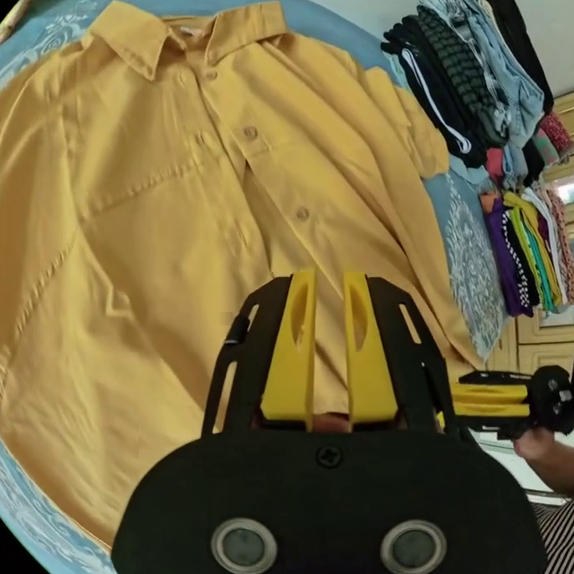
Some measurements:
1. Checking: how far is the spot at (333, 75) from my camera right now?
28.8 cm from the camera.
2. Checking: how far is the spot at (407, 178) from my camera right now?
32.7 cm from the camera.
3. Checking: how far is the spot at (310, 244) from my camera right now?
25.4 cm from the camera.
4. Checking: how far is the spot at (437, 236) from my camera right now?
35.0 cm from the camera.
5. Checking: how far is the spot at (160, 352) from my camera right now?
18.1 cm from the camera.
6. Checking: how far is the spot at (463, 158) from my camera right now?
45.4 cm from the camera.
